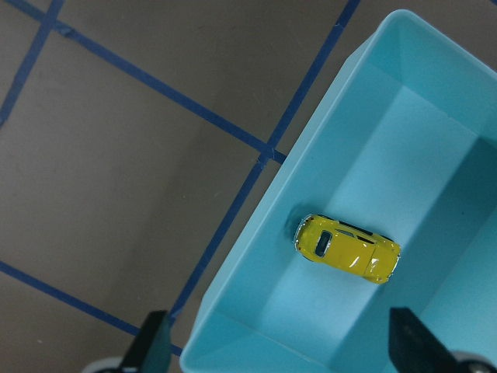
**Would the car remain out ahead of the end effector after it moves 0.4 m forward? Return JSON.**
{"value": false}

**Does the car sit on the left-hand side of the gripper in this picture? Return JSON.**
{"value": false}

